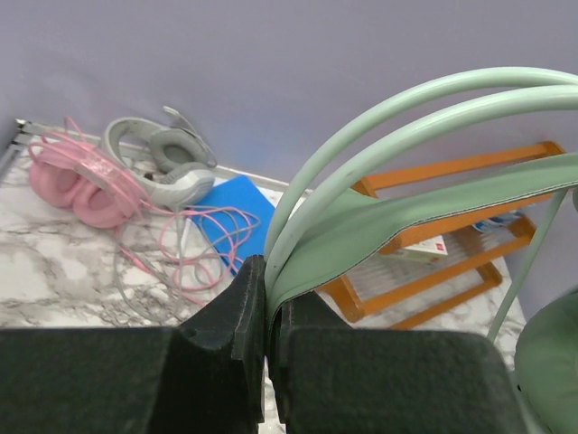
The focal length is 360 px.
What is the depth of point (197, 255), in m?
0.646
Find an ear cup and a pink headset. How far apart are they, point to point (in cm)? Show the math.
Ear cup: pixel (175, 148), depth ≈ 69.4 cm
Pink headset: pixel (77, 160), depth ≈ 45.3 cm
Gap in the image plane ≈ 8.1 cm
Depth gap = 69.4 − 45.3 = 24.1 cm
Distance = √(gap in the image plane² + depth gap²) = √(8.1² + 24.1²) = 25.4 cm
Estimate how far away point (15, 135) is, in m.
0.688
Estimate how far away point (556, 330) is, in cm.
18.0
